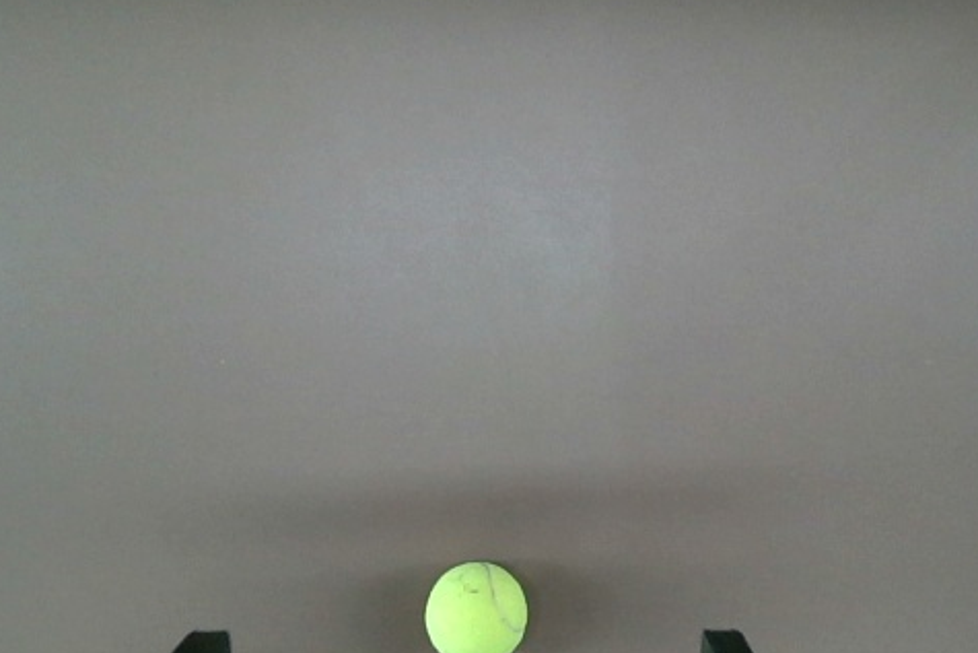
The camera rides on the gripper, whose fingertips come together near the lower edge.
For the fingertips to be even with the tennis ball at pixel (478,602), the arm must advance 32.7 cm.
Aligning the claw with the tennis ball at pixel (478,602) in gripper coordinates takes 1.6 cm to the left and 12.9 cm down.
